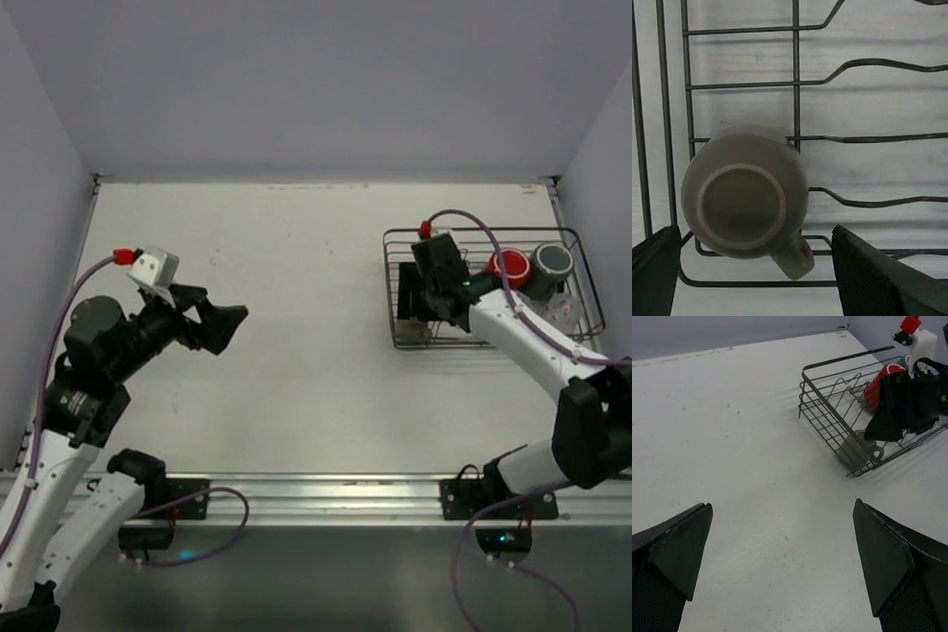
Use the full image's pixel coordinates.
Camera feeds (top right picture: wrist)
How distant is the olive-tan mug at (742, 205) from the gripper fingertips (inches)? Number only.
0.8
